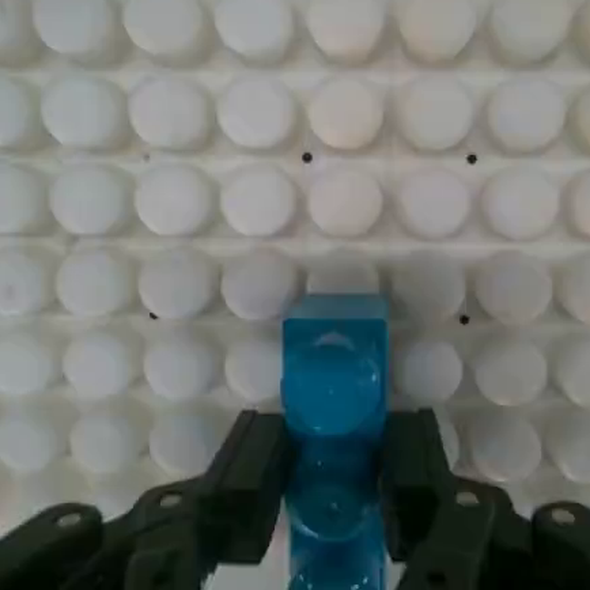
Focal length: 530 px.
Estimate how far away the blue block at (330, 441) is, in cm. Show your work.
True size ≈ 2.2 cm
Edge pixels: (292, 441), (379, 441)
Apparent size = 379 - 292 = 87 px
Depth = focal length × true size / apparent size = 530 × 2.2 / 87 = 13.4 cm
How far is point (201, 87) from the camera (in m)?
0.19
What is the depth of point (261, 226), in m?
0.19
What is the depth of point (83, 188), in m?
0.19
